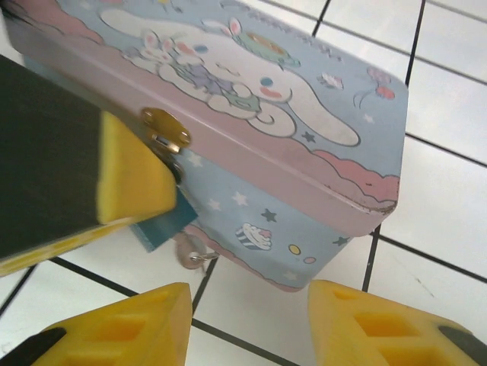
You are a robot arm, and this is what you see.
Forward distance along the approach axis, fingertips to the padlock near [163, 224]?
approximately 0.026 m
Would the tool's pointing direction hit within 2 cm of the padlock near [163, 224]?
nope
